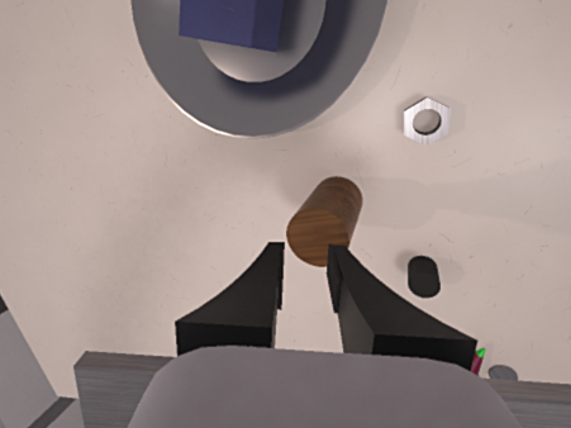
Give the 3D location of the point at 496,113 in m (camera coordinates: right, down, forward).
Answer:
(0.129, -0.062, 0.194)

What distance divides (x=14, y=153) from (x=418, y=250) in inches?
17.79

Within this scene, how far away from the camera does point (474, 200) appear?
21.8 centimetres

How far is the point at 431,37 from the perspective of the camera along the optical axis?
188mm

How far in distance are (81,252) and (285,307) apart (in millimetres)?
267

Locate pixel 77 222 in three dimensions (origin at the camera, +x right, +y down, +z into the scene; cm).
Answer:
(-24.7, 0.9, 36.9)

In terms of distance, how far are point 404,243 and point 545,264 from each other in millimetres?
86

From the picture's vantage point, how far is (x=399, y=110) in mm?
210

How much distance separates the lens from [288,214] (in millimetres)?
270

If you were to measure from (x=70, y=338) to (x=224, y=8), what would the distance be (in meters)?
0.509

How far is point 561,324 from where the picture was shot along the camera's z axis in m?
0.232

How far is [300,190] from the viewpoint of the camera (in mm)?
257

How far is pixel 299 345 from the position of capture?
322mm

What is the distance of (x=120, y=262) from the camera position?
0.369 m
